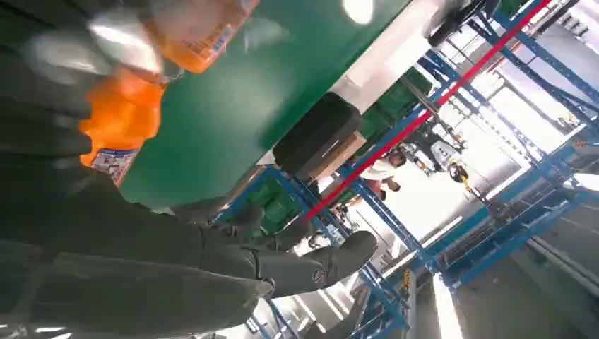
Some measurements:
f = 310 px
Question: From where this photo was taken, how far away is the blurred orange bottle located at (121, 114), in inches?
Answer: About 12.2 in from the camera.

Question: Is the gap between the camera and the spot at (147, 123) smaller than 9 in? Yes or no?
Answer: No

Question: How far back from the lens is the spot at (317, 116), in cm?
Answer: 85.6 cm from the camera.

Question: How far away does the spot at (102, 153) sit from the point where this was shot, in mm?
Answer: Approximately 334 mm.

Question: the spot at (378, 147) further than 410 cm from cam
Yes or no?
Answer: No

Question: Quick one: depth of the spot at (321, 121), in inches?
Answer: Maybe 33.7 in.

